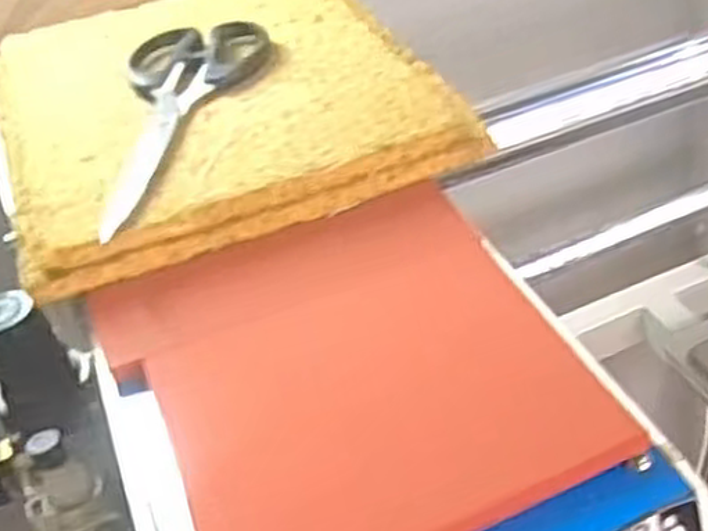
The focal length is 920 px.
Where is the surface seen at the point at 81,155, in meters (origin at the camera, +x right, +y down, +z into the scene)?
(-0.120, -0.049, 0.460)

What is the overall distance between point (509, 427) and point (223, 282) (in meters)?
0.149

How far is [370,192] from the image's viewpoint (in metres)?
0.423

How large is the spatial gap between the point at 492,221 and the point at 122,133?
34.44 inches

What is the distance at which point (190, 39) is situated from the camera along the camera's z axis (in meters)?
0.534

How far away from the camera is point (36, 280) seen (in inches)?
15.87

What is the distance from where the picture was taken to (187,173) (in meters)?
0.429

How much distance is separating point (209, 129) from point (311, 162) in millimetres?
65

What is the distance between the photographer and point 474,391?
0.328 meters

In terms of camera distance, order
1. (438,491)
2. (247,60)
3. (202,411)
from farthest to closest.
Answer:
(247,60)
(202,411)
(438,491)

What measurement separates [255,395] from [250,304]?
0.056 metres

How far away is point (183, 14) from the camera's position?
0.588 metres

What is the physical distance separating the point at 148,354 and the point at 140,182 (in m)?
0.087

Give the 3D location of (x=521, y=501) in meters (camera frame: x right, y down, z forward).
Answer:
(0.053, 0.075, 0.287)

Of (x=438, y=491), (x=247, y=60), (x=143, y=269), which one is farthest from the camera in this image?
(x=247, y=60)

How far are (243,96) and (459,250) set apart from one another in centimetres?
15.4

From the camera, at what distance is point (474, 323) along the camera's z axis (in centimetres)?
35.6

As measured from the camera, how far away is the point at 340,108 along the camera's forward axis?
0.451 metres

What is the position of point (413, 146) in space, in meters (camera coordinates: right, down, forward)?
(0.028, -0.053, 0.418)

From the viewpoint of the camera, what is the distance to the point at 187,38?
1.755 feet

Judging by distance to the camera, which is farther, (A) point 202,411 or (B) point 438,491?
(A) point 202,411

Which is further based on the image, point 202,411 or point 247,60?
point 247,60

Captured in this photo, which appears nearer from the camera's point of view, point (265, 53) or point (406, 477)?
point (406, 477)
